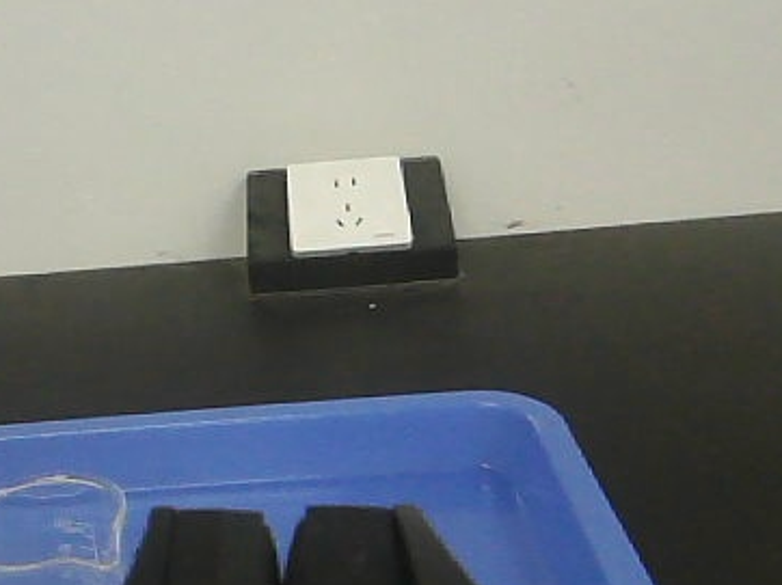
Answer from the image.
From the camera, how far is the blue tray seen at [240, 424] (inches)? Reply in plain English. In camera coordinates, the blue tray seen at [240, 424] has a depth of 19.7 inches.
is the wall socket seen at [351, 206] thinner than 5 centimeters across no
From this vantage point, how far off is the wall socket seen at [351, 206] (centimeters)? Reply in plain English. The wall socket seen at [351, 206] lies at roughly 77.0 centimeters from the camera.
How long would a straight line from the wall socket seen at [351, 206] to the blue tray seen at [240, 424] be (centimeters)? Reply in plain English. A string stretched from the wall socket seen at [351, 206] to the blue tray seen at [240, 424] would measure 30.6 centimeters.
